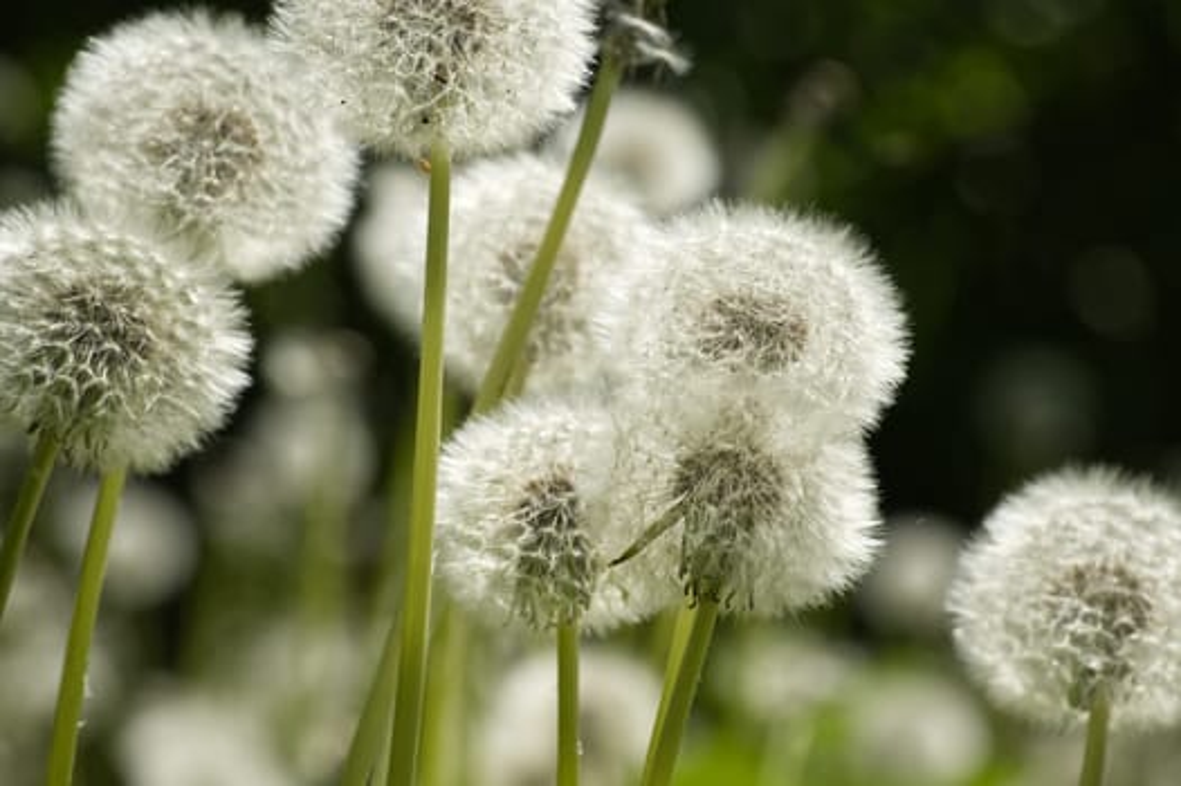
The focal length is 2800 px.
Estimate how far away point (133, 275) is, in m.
0.383
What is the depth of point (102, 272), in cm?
38.3
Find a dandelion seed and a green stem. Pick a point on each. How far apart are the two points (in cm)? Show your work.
Dandelion seed: pixel (205, 142), depth ≈ 41.3 cm
Green stem: pixel (548, 243), depth ≈ 37.9 cm
Difference across the image ≈ 5.4 cm
Depth difference = 41.3 − 37.9 = 3.4 cm
Total distance = √(difference across the image² + depth difference²) = √(5.4² + 3.4²) = 6.4 cm
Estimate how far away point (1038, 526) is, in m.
0.409
